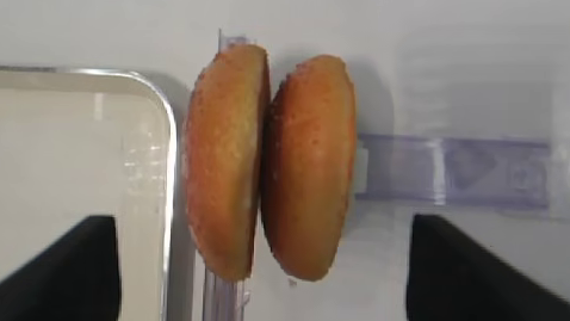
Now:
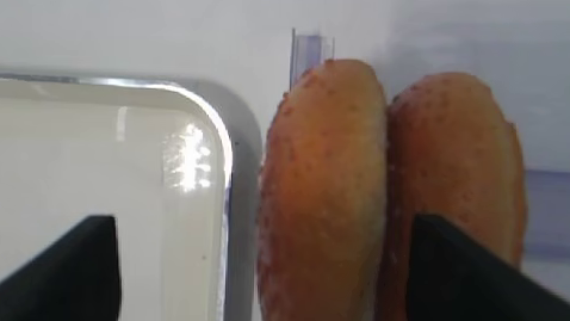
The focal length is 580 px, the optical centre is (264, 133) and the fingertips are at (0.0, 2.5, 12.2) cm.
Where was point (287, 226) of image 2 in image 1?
[197, 146]
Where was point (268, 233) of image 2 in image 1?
[187, 156]
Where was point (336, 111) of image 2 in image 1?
[230, 72]
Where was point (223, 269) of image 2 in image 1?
[169, 215]
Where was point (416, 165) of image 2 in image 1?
[289, 111]
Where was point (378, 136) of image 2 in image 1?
[255, 86]
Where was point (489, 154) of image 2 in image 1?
[333, 101]
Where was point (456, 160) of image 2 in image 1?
[312, 106]
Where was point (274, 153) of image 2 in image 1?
[192, 103]
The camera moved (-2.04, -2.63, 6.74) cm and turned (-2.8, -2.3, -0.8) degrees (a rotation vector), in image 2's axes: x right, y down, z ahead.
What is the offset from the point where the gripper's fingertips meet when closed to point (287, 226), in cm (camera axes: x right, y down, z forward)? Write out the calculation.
Match in image 1: (197, 146)
Lens distortion: small
Without the rotation = (197, 146) rotated by (2.8, 2.3, 0.8) degrees = (221, 117)
Disparity in y = 117 - 226 = -109 px
Pixels from centre = 117 - 133 = -16 px
Depth = (focal length * move down - pixels from centre * move ahead) / disparity = (580 * (-2.63) - (-16) * 6.74) / (-109) = (-1525.4 - (-107.84)) / (-109) = -1417.56 / (-109) = 13.0 cm
Right of the camera = (x - centre x) * depth / focal length = (287 - 264) * 13.0 / 580 = 0.5 cm
Down from the camera = (y - centre y) * depth / focal length = (226 - 133) * 13.0 / 580 = 2.1 cm
Offset = (right, down, depth) - fingertips = (0.5, 2.1, 13.0) - (0.0, 2.5, 12.2) = (0.5, -0.4, 0.8) cm
Between the fingers? maybe
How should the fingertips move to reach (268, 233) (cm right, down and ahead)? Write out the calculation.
Match in image 1: (187, 156)
Lens distortion: small
Without the rotation = (187, 156) rotated by (2.8, 2.3, 0.8) degrees = (211, 127)
Disparity in y = 127 - 233 = -106 px
Pixels from centre = 127 - 133 = -6 px
Depth = (focal length * move down - pixels from centre * move ahead) / disparity = (580 * (-2.63) - (-6) * 6.74) / (-106) = (-1525.4 - (-40.44)) / (-106) = -1484.96 / (-106) = 14.0 cm
Right of the camera = (x - centre x) * depth / focal length = (268 - 264) * 14.0 / 580 = 0.1 cm
Down from the camera = (y - centre y) * depth / focal length = (233 - 133) * 14.0 / 580 = 2.4 cm
Offset = (right, down, depth) - fingertips = (0.1, 2.4, 14.0) - (0.0, 2.5, 12.2) = (0.1, -0.1, 1.8) cm
Between the fingers? no
